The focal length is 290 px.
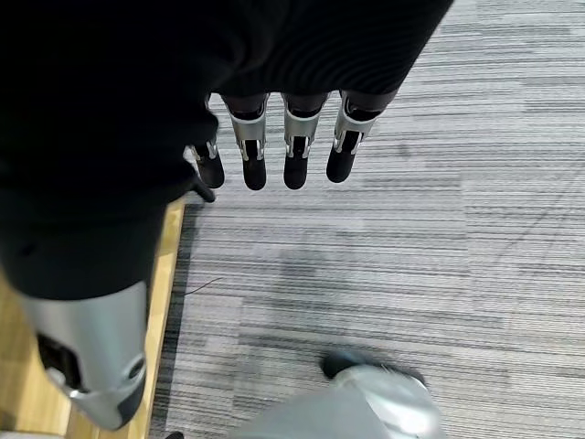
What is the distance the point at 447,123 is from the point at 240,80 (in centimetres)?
68.1

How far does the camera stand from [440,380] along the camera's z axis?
51.0 centimetres

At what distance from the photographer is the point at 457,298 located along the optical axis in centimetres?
53.5

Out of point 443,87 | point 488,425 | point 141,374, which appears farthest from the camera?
point 443,87

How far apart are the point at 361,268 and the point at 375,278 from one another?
0.03 m

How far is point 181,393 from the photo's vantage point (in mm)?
585

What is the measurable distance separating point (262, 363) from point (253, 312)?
0.10 metres

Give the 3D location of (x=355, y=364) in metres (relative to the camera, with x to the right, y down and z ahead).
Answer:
(0.143, 0.244, 0.540)

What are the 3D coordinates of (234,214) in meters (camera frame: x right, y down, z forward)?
(-0.099, -0.043, 0.647)

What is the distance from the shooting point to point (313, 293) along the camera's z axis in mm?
579

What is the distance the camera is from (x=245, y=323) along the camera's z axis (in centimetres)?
59.1

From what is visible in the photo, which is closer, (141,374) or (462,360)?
(141,374)

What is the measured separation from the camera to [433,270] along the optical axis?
554 millimetres

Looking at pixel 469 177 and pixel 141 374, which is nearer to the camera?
pixel 141 374

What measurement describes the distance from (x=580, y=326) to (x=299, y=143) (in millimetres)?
640

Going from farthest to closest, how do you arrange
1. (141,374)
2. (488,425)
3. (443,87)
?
(443,87) > (488,425) > (141,374)

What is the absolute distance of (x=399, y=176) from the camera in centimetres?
60.7

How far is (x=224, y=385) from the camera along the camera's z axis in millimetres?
572

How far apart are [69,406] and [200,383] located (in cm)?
28.4

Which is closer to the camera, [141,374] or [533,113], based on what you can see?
[141,374]

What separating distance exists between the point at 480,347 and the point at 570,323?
156 mm

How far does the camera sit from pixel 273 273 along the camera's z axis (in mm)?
602

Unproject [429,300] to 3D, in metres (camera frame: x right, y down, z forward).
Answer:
(0.282, 0.126, 0.543)
